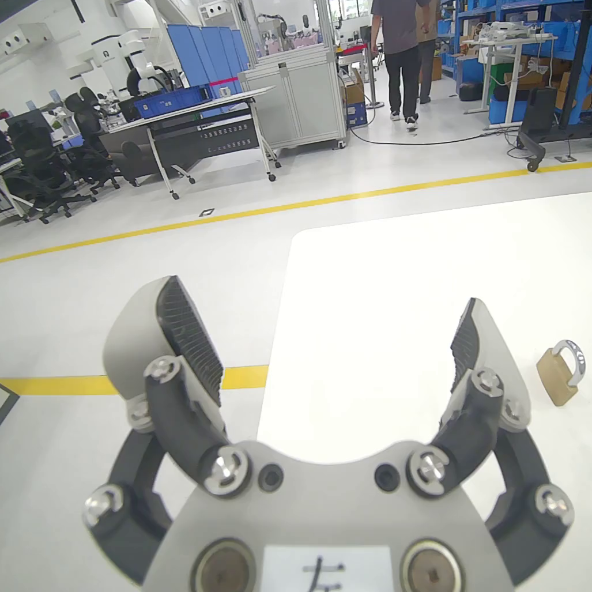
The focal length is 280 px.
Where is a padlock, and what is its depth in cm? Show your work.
Position in the image: (560, 374)
Endpoints: (549, 349), (577, 391)
Size in pixels = sqrt((577 - 549)^2 + (391 - 349)^2) = 50 px
Actual size ≈ 4.2 cm
Distance from the camera = focal length * actual size / size in pixels = 280 * 4.2 / 50 = 23.5 cm
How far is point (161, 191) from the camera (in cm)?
312.5
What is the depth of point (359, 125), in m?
3.608
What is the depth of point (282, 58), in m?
2.635
